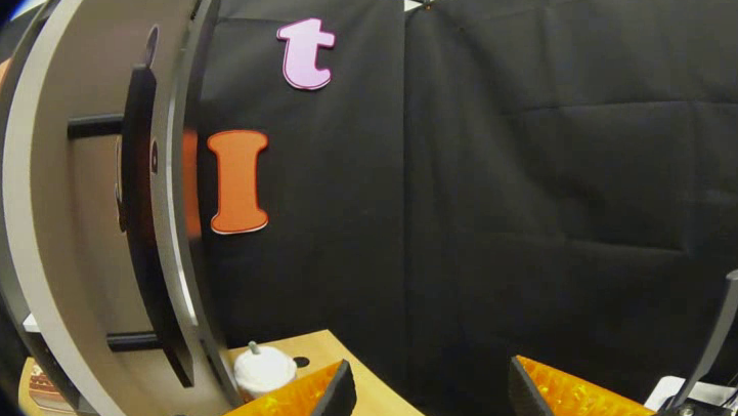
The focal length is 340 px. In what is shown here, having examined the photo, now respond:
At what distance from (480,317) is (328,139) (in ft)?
2.350

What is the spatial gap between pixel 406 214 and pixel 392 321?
0.424 m

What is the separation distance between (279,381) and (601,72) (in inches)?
38.96

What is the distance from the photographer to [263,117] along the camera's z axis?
0.806m

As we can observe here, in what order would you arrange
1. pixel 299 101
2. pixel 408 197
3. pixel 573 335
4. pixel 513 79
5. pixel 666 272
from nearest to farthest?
pixel 666 272, pixel 573 335, pixel 513 79, pixel 299 101, pixel 408 197

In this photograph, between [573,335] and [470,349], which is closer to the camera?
[573,335]

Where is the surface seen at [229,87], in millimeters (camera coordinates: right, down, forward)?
(-380, -353, 743)

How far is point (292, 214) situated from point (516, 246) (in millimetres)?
597

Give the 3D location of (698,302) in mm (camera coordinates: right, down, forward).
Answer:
(615, 208, 342)

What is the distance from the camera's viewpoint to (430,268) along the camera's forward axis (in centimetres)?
96.2

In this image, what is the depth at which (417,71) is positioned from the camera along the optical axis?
3.308 ft

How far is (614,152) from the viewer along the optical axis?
0.507 metres

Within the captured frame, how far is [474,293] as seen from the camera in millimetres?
822

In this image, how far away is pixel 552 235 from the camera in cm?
63.6

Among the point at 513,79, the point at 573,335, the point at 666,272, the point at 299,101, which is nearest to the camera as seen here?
the point at 666,272

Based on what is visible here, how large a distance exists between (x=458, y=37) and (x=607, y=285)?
2.969 feet

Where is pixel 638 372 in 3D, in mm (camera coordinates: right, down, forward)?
(559, 412, 424)

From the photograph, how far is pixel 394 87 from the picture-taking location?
101.6 cm

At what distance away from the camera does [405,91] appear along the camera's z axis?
1049 millimetres

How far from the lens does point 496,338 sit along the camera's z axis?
756 mm

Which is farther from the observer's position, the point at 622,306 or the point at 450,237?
the point at 450,237

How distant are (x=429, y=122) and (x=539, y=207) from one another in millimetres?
481
